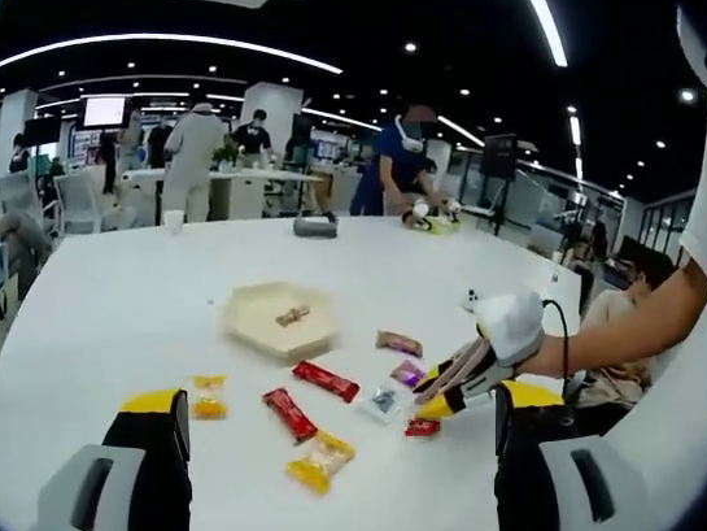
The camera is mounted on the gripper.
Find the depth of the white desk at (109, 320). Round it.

About 35 centimeters.

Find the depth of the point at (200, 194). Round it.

About 209 centimeters.

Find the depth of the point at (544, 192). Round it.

About 488 centimeters.

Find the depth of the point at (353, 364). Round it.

About 42 centimeters.

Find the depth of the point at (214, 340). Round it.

About 40 centimeters.

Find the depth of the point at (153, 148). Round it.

About 339 centimeters.

